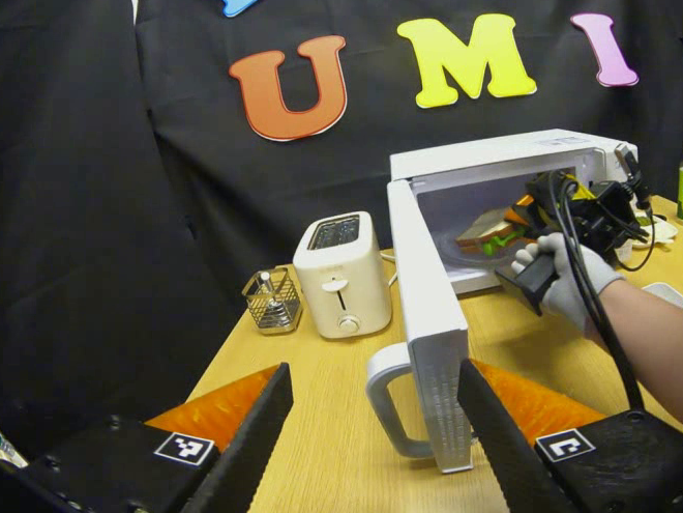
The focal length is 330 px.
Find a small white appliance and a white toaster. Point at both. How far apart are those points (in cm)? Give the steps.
Small white appliance: pixel (459, 179), depth ≈ 43.6 cm
White toaster: pixel (335, 260), depth ≈ 43.8 cm
Gap across the image ≈ 20.9 cm
Depth gap = 43.8 - 43.6 = 0.2 cm
Straight-line distance = √(gap across the image² + depth gap²) = √(20.9² + 0.2²) = 20.9 cm
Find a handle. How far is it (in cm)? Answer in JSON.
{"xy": [409, 447], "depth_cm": 21.7}
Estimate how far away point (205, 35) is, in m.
0.639
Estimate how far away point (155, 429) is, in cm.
6.5
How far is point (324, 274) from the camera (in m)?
0.439
